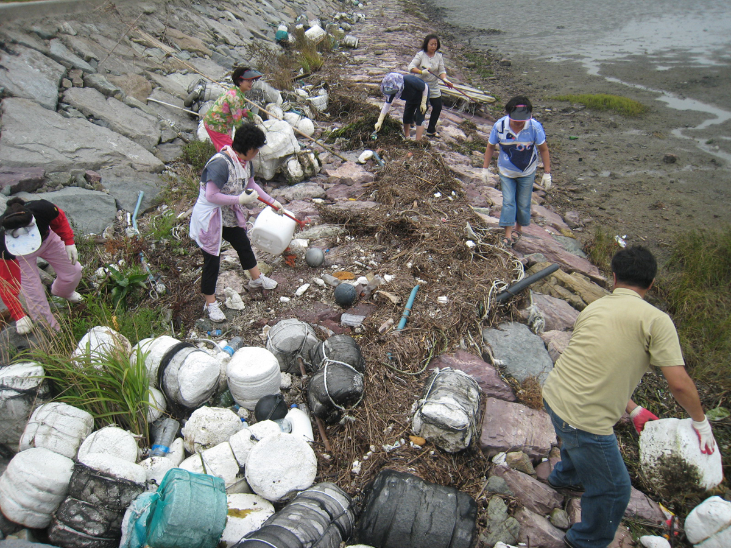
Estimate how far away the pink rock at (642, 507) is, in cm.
268.6
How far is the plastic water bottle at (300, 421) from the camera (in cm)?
286.9
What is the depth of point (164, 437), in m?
2.72
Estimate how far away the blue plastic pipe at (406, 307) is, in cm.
371.7
